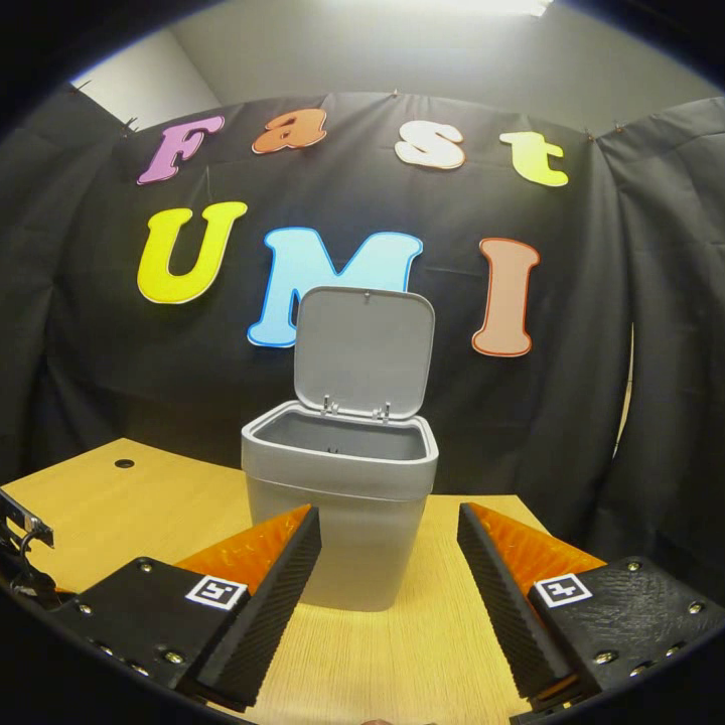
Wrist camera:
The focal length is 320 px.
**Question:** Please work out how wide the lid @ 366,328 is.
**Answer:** 190 millimetres

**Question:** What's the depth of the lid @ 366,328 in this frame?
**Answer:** 431 millimetres

